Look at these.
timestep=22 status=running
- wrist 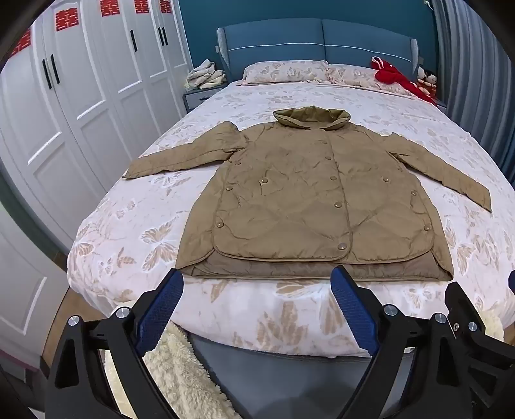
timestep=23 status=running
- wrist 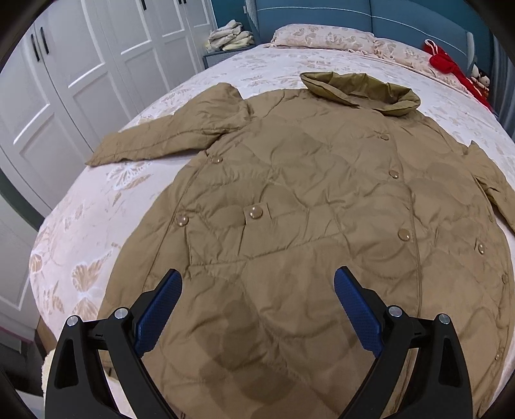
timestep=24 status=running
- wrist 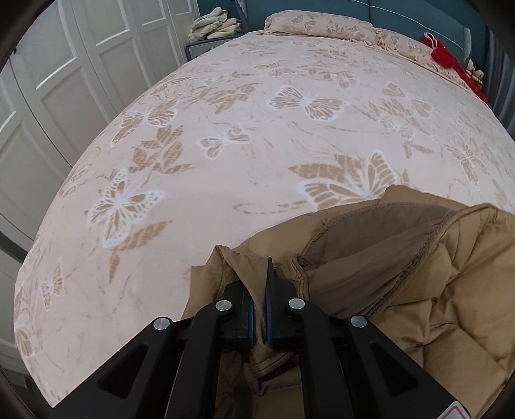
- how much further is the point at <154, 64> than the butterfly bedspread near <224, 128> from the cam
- Approx. 66.7 cm
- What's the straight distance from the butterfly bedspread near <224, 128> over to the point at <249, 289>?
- Approx. 22.0 cm
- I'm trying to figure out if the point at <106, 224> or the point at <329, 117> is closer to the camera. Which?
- The point at <106, 224>
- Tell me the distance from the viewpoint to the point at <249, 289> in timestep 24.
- Approx. 8.9 cm
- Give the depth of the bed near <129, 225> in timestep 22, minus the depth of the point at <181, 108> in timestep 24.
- 10.4 cm
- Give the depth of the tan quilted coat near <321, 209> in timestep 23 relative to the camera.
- Approx. 17.9 cm
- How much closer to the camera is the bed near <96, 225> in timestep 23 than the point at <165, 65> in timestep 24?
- 76.7 cm
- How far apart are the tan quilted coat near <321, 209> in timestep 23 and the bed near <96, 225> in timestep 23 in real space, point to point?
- Approx. 32.6 cm
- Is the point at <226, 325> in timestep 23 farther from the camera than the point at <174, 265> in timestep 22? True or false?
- False
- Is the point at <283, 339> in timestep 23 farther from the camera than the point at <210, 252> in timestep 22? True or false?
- False
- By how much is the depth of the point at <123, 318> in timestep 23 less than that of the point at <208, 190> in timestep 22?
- 35.5 cm
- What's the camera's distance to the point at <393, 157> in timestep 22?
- Approx. 43.1 cm
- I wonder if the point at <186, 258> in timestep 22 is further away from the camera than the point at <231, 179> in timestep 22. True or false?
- False
